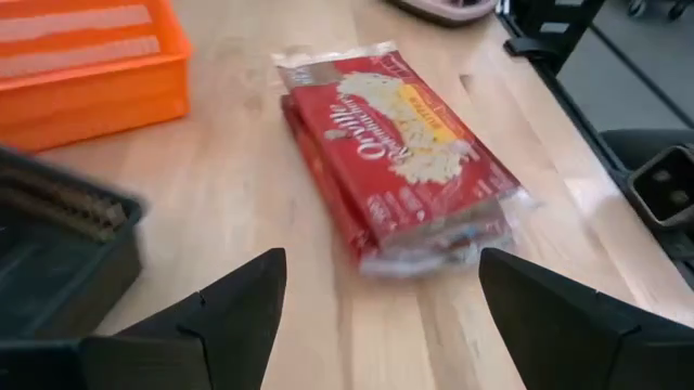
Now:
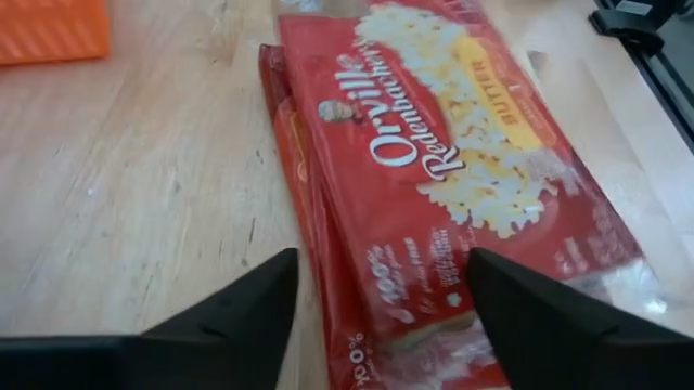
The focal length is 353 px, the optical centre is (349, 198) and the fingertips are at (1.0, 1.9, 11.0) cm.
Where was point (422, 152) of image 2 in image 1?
[388, 150]
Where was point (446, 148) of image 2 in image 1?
[401, 146]
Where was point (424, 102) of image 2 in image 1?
[385, 123]
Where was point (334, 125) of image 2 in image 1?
[335, 142]
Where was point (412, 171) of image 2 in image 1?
[384, 160]
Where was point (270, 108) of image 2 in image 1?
[295, 136]
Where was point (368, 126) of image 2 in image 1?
[354, 140]
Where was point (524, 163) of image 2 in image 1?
[446, 148]
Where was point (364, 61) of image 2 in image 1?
[346, 106]
